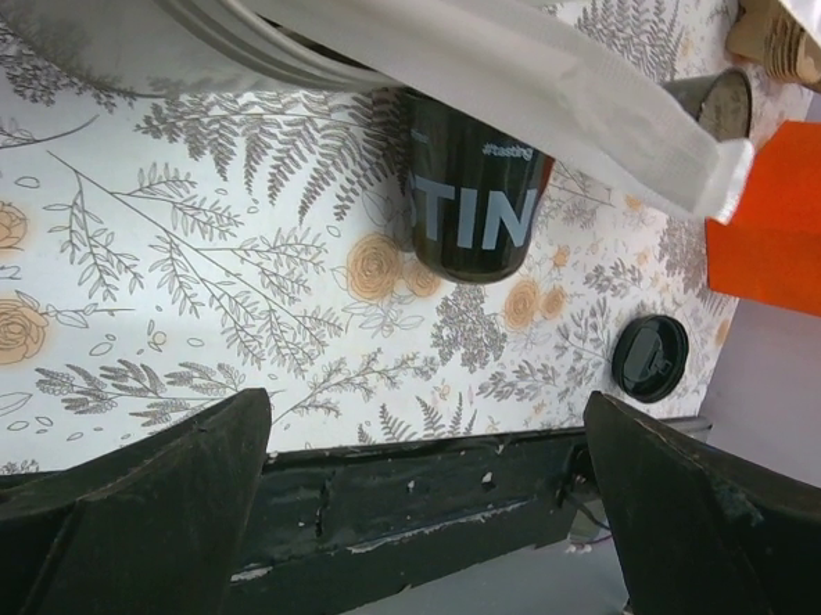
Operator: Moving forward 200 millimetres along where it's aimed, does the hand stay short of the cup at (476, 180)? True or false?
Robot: false
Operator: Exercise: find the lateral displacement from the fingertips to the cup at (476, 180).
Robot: Best guess: 2.1 centimetres right.
